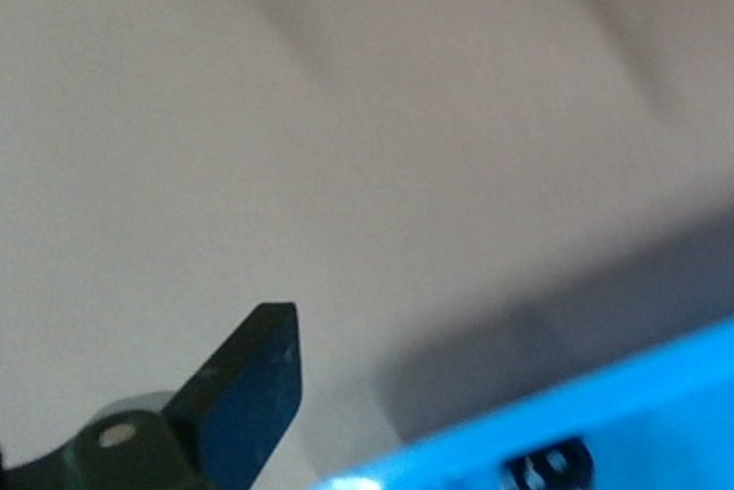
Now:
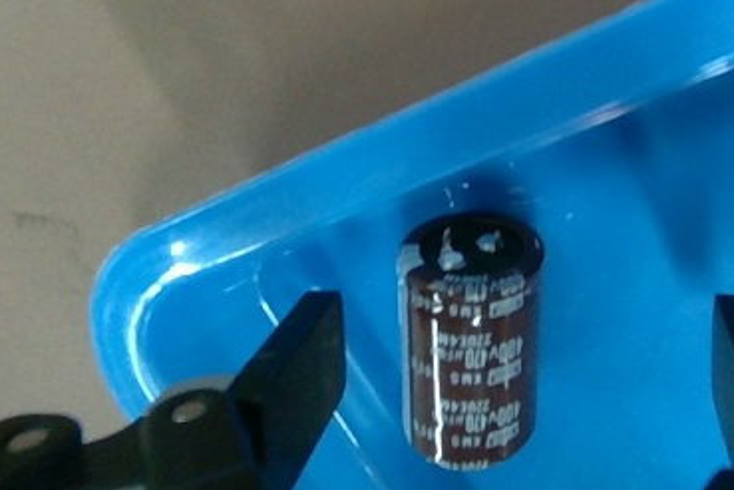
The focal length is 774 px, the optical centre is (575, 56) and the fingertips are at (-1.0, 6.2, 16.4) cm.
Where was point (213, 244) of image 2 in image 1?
[381, 485]
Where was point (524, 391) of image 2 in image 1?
out of view
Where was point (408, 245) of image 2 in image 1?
[505, 470]
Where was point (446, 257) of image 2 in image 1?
[531, 479]
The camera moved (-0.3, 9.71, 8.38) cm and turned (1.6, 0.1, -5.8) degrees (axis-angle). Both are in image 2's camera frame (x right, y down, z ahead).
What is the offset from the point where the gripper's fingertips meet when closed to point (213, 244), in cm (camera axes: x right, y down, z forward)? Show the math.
Match in image 1: (381, 485)
Lens distortion: small
Without the rotation = (381, 485) rotated by (-1.6, -0.1, 5.8) degrees = (332, 491)
Shift in y = 491 − 244 = 247 px
Pixels from centre = 491 − 56 = 435 px
Depth = (focal length × move down − pixels from centre × move ahead) ÷ shift = (774 × 9.71 − 435 × 8.38) ÷ 247 = (7515.54 − 3645.3) ÷ 247 = 3870.24 ÷ 247 = 15.7 cm
Right of the camera = (x − centre x) × depth ÷ focal length = (213 − 575) × 15.7 ÷ 774 = -7.3 cm
Down from the camera = (y − centre y) × depth ÷ focal length = (244 − 56) × 15.7 ÷ 774 = 3.8 cm
From the fingertips = (right, down, depth) − fingertips = (-7.3, 3.8, 15.7) − (-1.0, 6.2, 16.4) = (-6.3, -2.4, -0.7) cm
Between the fingers? no
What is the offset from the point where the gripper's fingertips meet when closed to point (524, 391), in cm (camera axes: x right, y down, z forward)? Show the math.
Match in image 1: out of view, so can't triangulate
Depth ≈ 16.1 cm
Right of the camera = (x − centre x) × depth ÷ focal length = (524 − 575) × 16.1 ÷ 774 = -1.1 cm
Down from the camera = (y − centre y) × depth ÷ focal length = (391 − 56) × 16.1 ÷ 774 = 7.0 cm
From the fingertips = (right, down, depth) − fingertips = (-1.1, 7.0, 16.1) − (-1.0, 6.2, 16.4) = (-0.1, 0.8, -0.3) cm
Between the fingers? yes
